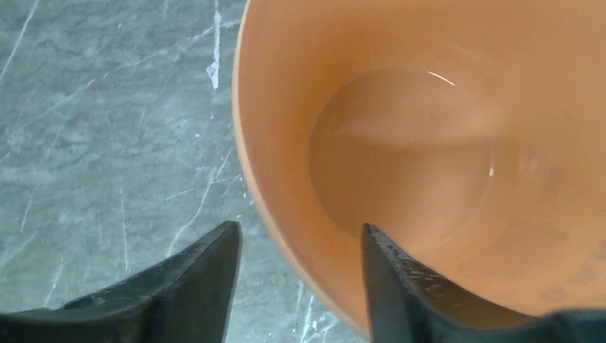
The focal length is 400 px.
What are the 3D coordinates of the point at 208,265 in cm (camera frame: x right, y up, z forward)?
(-2.4, -2.5, 10.4)

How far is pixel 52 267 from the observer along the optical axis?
1.248 ft

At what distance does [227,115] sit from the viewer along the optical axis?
39.8cm

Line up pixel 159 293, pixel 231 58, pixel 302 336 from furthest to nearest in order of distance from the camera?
1. pixel 231 58
2. pixel 302 336
3. pixel 159 293

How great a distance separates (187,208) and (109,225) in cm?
7.6

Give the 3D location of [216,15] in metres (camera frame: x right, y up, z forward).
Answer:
(-0.086, 0.157, 0.409)

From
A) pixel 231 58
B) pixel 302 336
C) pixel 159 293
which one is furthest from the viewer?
pixel 231 58

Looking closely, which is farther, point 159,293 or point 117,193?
point 117,193

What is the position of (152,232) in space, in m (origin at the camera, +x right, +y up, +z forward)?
(-0.143, -0.058, 0.385)

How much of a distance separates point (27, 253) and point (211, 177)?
186 mm

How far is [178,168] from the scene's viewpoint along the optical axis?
392mm

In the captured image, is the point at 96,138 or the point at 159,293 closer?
the point at 159,293

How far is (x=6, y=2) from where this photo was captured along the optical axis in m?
0.409

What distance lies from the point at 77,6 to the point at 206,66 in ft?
0.470

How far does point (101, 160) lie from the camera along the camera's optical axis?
39.2 centimetres

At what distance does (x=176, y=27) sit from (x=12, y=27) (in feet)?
0.530

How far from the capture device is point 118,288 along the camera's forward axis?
3.33 inches

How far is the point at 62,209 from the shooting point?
15.22 inches

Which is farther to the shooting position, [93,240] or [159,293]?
[93,240]

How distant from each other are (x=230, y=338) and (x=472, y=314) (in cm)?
34.7

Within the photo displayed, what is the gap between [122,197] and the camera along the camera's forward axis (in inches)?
15.28

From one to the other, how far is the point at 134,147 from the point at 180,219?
83 millimetres

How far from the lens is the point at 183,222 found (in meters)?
0.386
